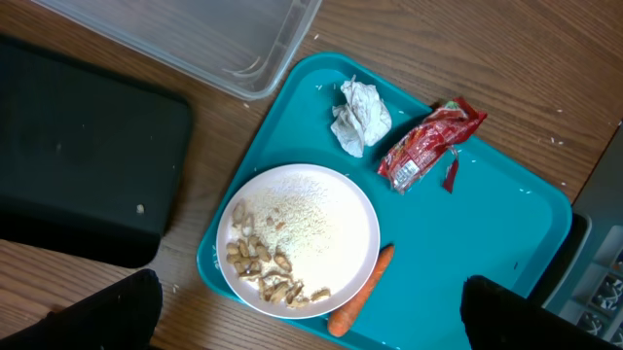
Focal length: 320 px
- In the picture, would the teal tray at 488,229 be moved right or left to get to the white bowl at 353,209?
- left
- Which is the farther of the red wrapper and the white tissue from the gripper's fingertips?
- the red wrapper
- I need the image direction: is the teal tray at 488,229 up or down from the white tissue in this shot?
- down
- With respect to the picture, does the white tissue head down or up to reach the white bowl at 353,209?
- down
